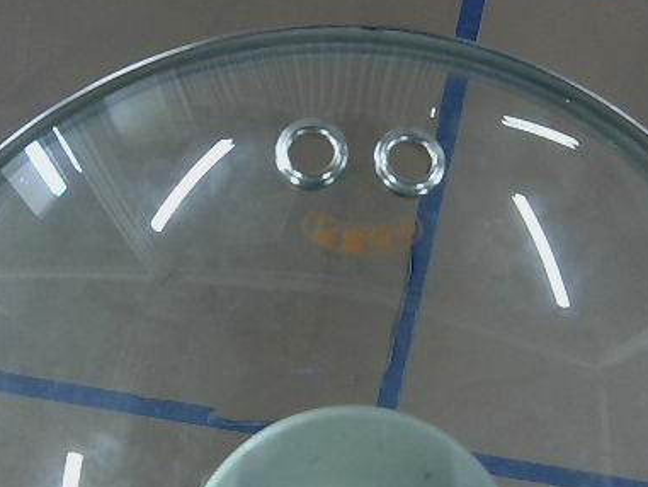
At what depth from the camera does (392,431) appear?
153 millimetres

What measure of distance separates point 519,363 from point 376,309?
6.8 cm

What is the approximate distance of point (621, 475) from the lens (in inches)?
14.48

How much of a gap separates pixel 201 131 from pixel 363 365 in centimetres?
17.7

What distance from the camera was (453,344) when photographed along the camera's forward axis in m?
0.363

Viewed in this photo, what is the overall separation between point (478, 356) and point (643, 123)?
13.1cm

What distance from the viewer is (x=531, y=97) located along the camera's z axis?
20.0 cm

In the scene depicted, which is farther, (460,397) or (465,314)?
(460,397)

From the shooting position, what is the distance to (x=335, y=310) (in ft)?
1.132

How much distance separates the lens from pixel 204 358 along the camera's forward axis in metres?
0.337

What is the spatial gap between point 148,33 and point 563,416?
0.834 feet

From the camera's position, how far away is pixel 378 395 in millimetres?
356

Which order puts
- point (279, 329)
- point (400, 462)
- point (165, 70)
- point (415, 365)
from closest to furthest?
point (400, 462), point (165, 70), point (279, 329), point (415, 365)

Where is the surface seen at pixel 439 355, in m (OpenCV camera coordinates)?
(0.054, 0.052, 0.367)

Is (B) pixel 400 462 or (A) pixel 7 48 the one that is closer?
(B) pixel 400 462

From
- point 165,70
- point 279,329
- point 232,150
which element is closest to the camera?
point 165,70

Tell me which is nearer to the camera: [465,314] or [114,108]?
[114,108]

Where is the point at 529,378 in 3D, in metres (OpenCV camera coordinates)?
(0.093, 0.061, 0.359)

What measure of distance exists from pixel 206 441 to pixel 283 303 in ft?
0.238

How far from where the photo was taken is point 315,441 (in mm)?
150

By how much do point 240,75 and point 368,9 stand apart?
165 mm

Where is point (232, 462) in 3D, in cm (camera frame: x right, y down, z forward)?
(-1.8, 4.3, 15.4)

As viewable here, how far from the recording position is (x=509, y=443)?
1.264 feet
